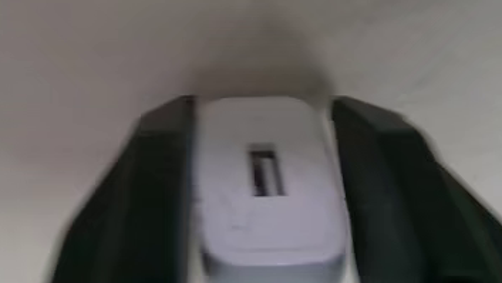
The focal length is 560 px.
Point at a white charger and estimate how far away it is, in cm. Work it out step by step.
Pixel: (270, 205)
Edge pixels: (204, 257), (346, 247)
Apparent size = sqrt((346 - 204)^2 + (257 - 247)^2) = 142 px
Actual size ≈ 2.1 cm
Depth = focal length * actual size / apparent size = 560 * 2.1 / 142 = 8.3 cm
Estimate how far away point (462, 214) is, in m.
0.073
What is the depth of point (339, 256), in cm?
8.4
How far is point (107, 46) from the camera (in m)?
0.104
